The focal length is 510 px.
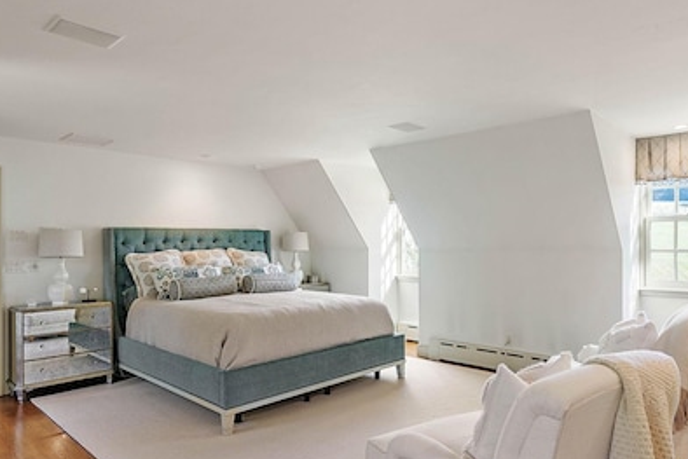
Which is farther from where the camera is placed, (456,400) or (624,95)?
(456,400)

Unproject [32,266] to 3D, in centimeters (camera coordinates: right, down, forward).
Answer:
(-300, 36, 489)

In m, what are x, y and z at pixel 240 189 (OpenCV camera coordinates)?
(-1.37, -0.52, 6.73)

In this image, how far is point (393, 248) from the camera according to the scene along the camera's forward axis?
730 centimetres

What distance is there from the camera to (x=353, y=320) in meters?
4.69

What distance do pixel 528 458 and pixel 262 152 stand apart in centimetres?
466

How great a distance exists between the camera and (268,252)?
22.2 feet

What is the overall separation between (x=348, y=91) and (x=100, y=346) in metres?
3.48

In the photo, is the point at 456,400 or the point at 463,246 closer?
the point at 456,400

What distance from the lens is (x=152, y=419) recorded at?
13.0 ft

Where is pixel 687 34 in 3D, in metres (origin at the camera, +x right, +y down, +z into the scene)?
(1.72, -0.98, 2.62)

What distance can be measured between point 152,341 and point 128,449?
1.28 meters

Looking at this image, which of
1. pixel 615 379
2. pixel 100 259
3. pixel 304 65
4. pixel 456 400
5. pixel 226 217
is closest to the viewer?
pixel 615 379

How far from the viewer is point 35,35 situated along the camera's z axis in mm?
2494

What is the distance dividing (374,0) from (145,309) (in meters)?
3.67

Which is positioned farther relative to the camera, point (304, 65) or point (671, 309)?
point (671, 309)

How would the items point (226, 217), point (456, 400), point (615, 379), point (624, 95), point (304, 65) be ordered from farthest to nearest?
point (226, 217) > point (456, 400) > point (624, 95) > point (304, 65) > point (615, 379)

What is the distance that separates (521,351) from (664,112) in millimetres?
2558

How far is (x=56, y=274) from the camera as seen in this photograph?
4.98 meters

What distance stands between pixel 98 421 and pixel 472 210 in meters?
3.95

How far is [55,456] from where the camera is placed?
330cm

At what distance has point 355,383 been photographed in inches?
194

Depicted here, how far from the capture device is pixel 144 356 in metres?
4.58
